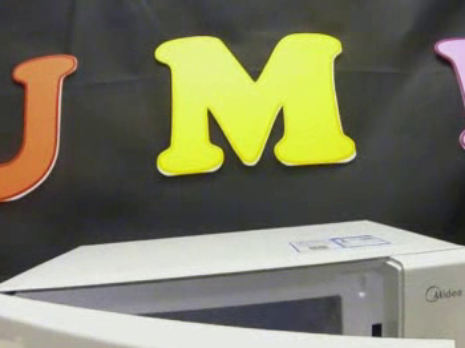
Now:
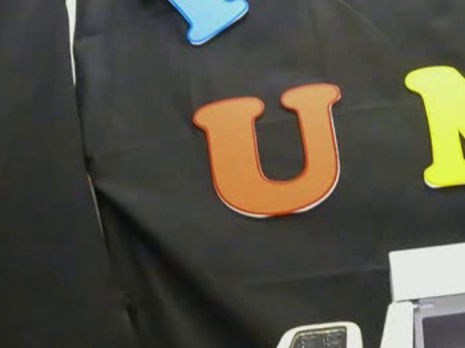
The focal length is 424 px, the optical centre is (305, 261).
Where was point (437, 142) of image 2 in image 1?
[178, 121]
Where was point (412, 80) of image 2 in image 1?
[164, 51]
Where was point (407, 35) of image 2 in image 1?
[173, 3]
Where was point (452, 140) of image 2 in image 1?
[198, 119]
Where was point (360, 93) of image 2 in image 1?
[101, 65]
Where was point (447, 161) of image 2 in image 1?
[188, 144]
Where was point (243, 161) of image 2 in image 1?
out of view
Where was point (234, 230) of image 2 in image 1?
out of view
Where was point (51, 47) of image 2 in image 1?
out of view
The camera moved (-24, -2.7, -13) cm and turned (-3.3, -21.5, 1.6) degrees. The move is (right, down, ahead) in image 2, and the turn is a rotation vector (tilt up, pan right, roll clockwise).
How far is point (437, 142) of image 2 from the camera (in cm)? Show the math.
Match in image 1: (178, 121)
Lens distortion: too large to triangulate
Estimated depth ≈ 80.9 cm
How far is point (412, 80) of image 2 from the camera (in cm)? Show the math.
Match in image 1: (164, 51)
Lens distortion: too large to triangulate
Estimated depth ≈ 78.7 cm
